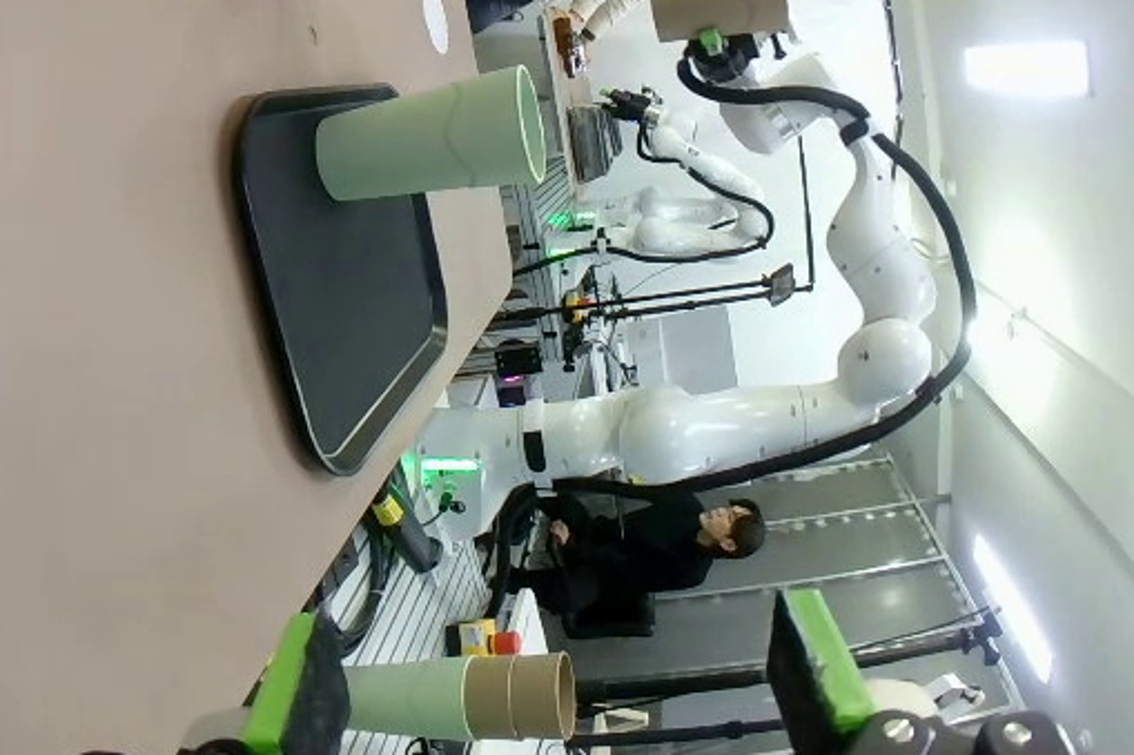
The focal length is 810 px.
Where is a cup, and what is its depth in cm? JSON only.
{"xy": [473, 132], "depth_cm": 53.5}
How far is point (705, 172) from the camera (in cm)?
241.6
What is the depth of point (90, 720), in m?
0.268
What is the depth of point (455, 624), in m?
1.152
